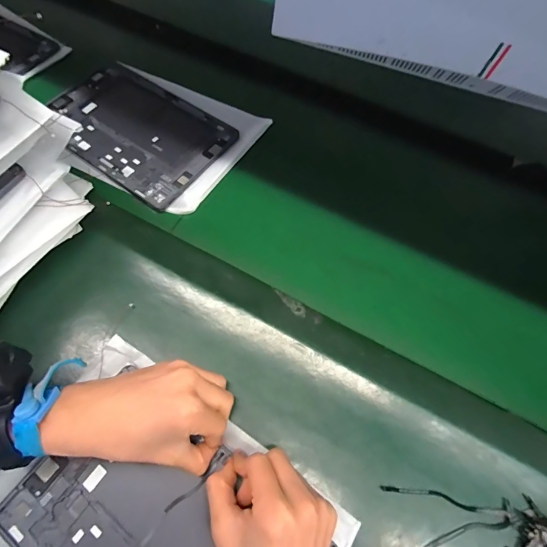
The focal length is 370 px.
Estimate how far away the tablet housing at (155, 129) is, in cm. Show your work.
Edges: (72, 88), (199, 175)
True size ≈ 21.6 cm
Size in pixels = √((199 − 72)² + (175 − 88)²) = 154 px
Distance from the camera = focal length × true size ÷ size in pixels = 370 × 21.6 ÷ 154 = 51.9 cm
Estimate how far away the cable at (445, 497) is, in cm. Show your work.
Edges: (381, 490), (510, 505)
True size ≈ 11.6 cm
Size in pixels = √((510 − 381)² + (505 − 490)²) = 130 px
Distance from the camera = focal length × true size ÷ size in pixels = 370 × 11.6 ÷ 130 = 33.0 cm
